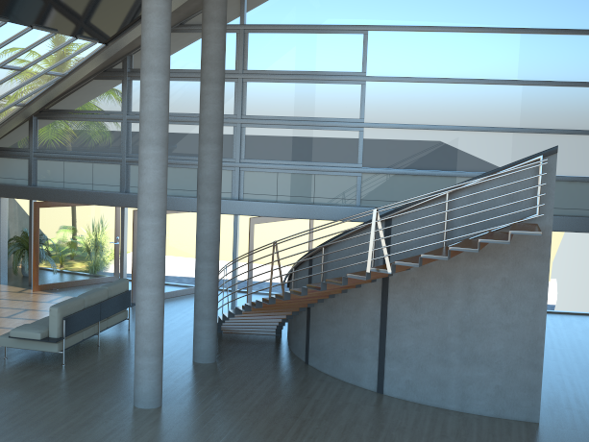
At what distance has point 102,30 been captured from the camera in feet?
50.0

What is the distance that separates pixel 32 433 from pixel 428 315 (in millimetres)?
5392

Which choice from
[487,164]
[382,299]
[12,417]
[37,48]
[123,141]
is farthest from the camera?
[123,141]

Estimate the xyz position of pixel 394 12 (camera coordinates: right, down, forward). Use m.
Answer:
(1.91, -3.99, 16.37)

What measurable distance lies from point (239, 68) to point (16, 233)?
820 cm

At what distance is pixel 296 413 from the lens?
37.1 feet

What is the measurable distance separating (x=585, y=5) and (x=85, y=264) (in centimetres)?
1183

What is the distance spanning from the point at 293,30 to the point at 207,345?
6.69 metres

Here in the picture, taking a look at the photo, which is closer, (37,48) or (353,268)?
(353,268)

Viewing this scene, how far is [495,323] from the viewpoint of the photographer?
449 inches

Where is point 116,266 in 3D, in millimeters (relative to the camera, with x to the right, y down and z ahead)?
(-4197, 1078, 19973)

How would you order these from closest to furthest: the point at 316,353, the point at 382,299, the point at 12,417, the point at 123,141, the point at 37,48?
the point at 12,417
the point at 382,299
the point at 316,353
the point at 37,48
the point at 123,141

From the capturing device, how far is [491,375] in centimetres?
1149

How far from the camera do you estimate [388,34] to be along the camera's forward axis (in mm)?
16391

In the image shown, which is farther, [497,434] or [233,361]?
[233,361]

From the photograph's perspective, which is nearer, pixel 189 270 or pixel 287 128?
pixel 287 128

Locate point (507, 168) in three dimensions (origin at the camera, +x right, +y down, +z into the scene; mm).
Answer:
(2736, -674, 11069)

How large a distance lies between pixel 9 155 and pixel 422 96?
9275 mm

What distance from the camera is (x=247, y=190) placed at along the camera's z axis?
17182 millimetres

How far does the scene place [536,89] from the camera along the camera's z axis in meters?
16.3

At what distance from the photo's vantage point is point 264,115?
17.0 meters

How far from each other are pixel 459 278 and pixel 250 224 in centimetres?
603

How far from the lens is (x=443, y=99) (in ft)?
53.9
